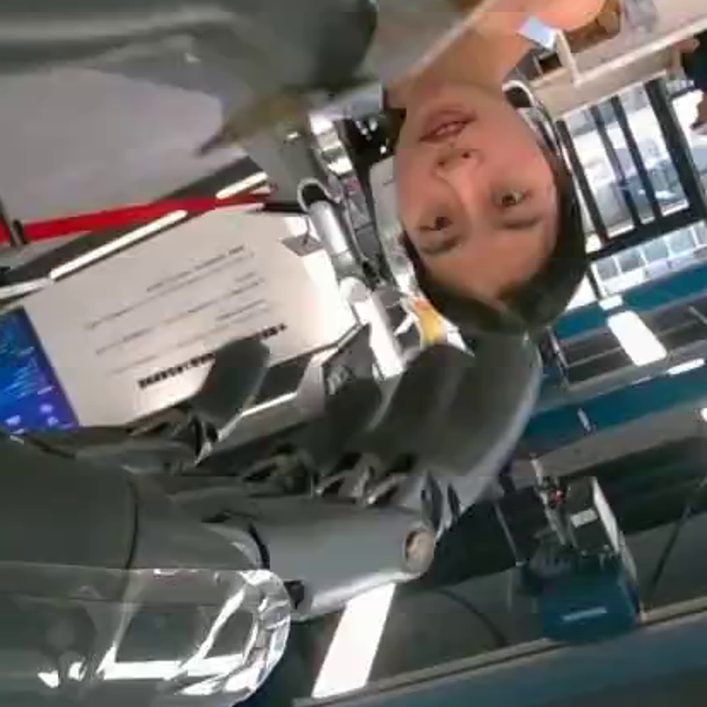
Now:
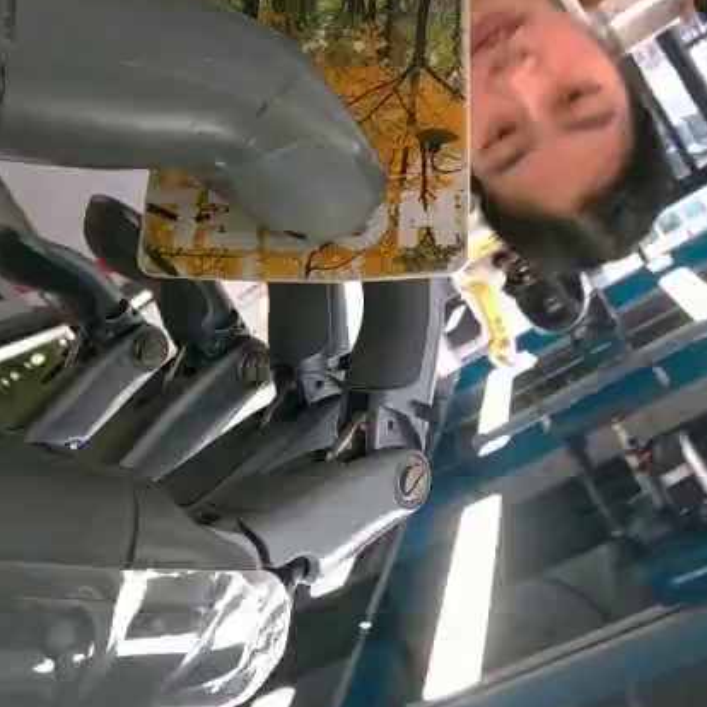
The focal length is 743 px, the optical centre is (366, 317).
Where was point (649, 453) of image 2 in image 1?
[561, 492]
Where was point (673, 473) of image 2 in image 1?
[581, 515]
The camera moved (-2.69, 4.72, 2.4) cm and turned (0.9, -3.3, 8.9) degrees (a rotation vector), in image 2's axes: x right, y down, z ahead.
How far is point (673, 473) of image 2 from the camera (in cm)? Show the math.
Same point in image 1: (581, 515)
Lens distortion: small
Without the rotation = (581, 515) rotated by (-0.9, 3.3, -8.9) degrees = (659, 492)
Disparity in y = 492 - 473 = 19 px
Pixels from centre = 492 - 317 = 175 px
Depth = (focal length · move down - pixels from centre · move ahead) / disparity = (743 · 4.72 - 175 · 2.4) / 19 = (3506.96 - 420) / 19 = 3086.96 / 19 = 162.5 cm
